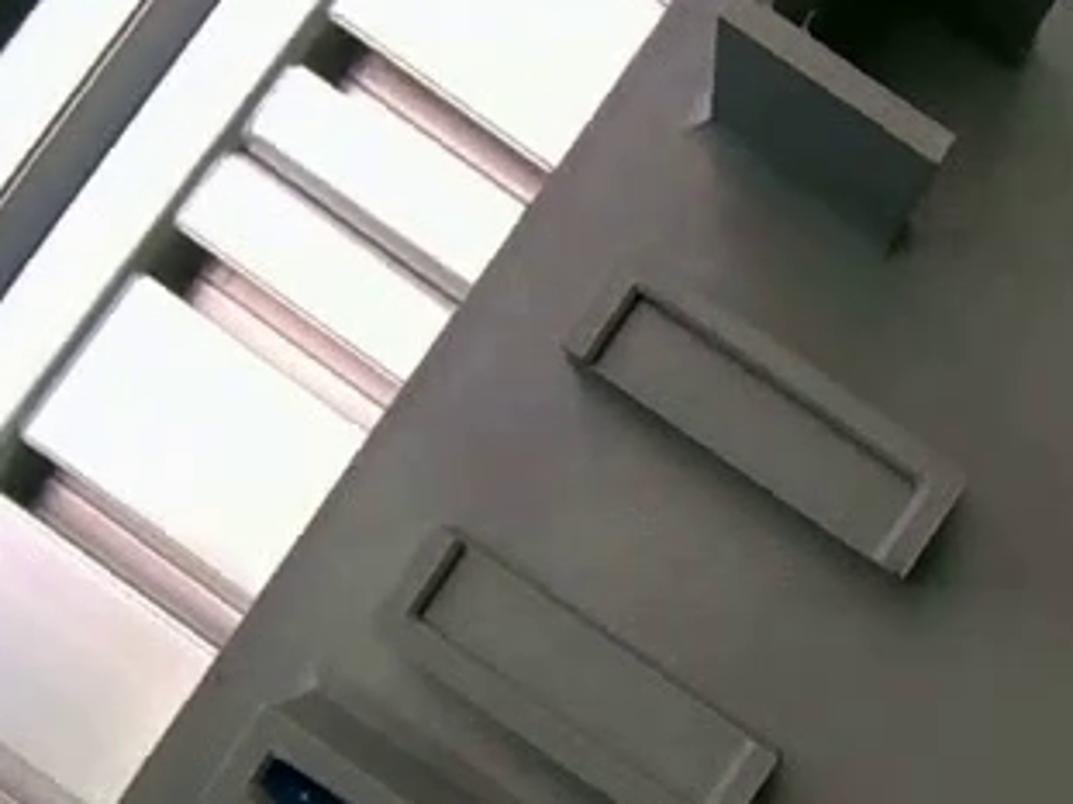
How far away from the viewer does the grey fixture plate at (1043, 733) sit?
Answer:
201 millimeters.
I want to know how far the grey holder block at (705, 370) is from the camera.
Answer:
191 millimeters.
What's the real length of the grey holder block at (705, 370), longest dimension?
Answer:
56 millimeters.
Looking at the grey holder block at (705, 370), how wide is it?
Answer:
18 millimeters.
